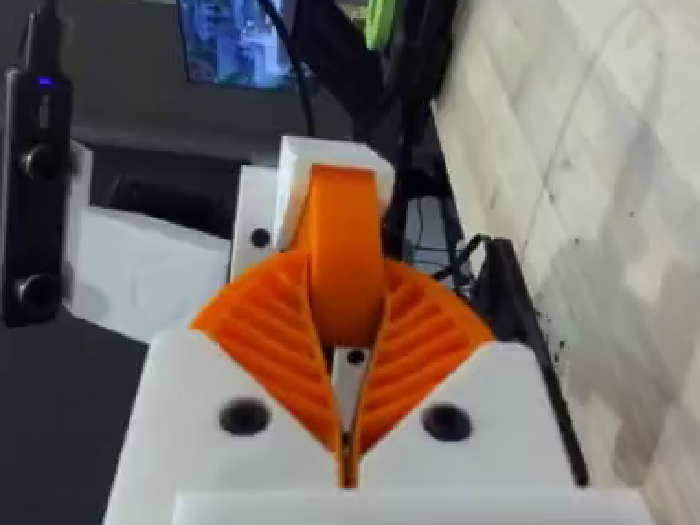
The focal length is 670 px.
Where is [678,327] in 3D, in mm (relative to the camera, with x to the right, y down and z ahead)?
(146, 29, 305)

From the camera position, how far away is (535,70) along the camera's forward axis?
491 mm

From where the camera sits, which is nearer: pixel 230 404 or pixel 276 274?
pixel 230 404

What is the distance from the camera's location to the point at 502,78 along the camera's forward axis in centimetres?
55.6

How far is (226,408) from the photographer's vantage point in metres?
0.142

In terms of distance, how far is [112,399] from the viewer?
2275 mm

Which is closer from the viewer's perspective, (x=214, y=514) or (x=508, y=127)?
(x=214, y=514)

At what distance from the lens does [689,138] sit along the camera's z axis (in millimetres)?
310

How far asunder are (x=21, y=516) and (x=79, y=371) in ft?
1.705

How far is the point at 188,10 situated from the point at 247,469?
1.591m

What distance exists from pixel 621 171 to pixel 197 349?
0.284 metres

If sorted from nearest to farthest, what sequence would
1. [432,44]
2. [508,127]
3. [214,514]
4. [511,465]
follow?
[214,514] < [511,465] < [508,127] < [432,44]

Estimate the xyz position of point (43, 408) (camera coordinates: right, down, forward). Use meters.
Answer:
(-1.013, 0.482, 2.202)

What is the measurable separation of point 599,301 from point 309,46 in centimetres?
80.6

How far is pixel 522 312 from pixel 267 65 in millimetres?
1395

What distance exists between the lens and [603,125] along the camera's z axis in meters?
0.388

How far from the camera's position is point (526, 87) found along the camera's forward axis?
1.653 feet

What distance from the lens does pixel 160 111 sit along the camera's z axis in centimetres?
327.3

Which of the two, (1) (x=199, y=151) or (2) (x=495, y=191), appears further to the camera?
(1) (x=199, y=151)

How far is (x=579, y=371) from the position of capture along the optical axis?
1.268 ft

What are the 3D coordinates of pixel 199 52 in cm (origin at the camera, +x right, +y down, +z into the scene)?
(-38.1, -53.2, 166.3)

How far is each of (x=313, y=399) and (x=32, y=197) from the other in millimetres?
225

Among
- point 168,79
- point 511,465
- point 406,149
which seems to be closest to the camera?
point 511,465
